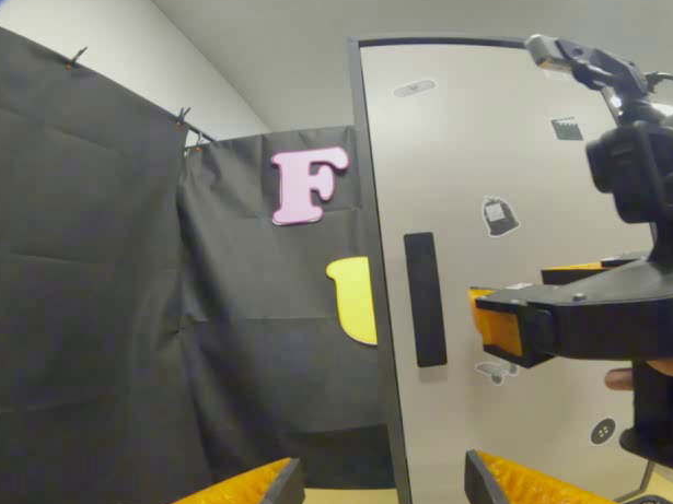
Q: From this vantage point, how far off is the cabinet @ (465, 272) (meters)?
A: 0.364 m
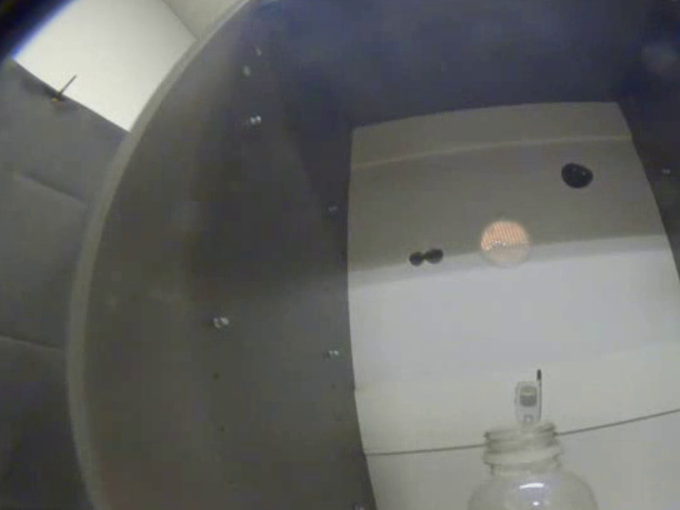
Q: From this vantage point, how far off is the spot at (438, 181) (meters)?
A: 0.498 m
